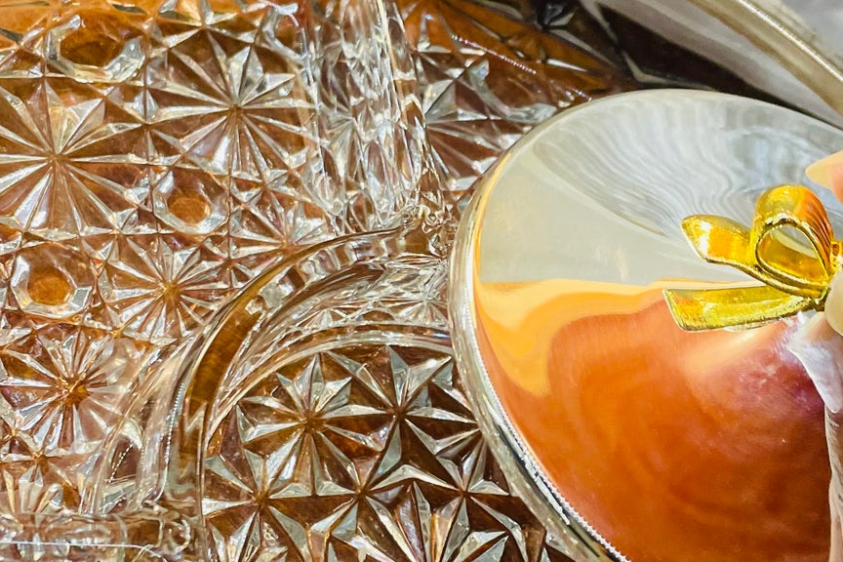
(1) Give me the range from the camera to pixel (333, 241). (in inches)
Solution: 11.0 inches
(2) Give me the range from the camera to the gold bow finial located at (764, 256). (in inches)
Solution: 9.2 inches
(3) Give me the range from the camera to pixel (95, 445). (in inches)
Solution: 10.3 inches
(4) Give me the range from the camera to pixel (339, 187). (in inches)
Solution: 11.4 inches
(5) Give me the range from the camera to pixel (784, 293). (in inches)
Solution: 9.2 inches
